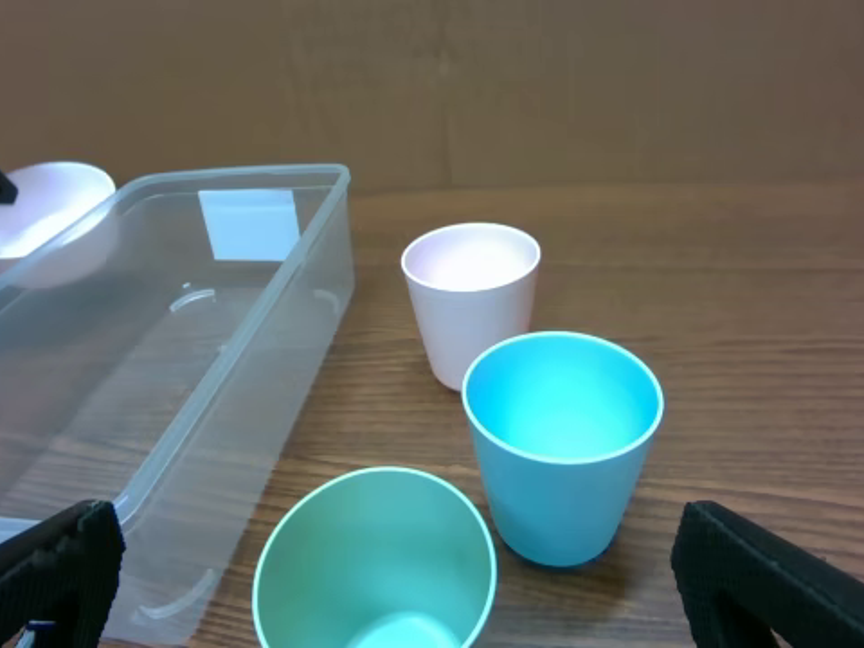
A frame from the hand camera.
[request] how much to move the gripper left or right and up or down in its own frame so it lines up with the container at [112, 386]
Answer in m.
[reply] 0.198 to the left and 0.141 down
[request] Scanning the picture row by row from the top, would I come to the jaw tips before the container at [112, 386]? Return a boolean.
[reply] false
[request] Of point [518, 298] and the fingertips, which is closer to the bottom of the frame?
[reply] the fingertips
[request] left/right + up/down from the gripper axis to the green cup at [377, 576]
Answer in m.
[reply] 0.005 to the left and 0.116 down
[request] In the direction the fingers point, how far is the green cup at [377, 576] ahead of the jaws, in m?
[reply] 0.096
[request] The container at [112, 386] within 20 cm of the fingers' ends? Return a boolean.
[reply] false
